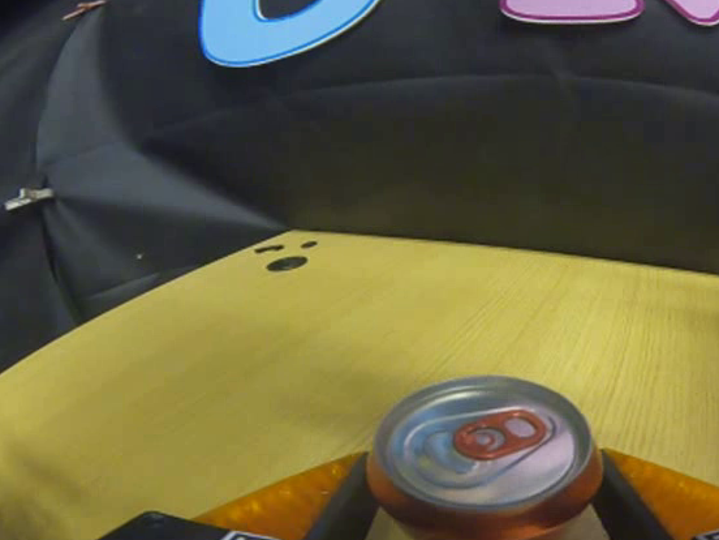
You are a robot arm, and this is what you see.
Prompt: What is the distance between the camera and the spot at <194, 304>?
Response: around 0.467 meters

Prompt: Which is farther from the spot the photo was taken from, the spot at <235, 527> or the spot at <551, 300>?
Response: the spot at <551, 300>

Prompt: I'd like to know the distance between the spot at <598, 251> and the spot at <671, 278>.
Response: around 0.103 meters

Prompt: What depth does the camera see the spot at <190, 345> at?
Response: around 0.378 meters

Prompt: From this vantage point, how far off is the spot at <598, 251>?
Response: around 0.440 meters

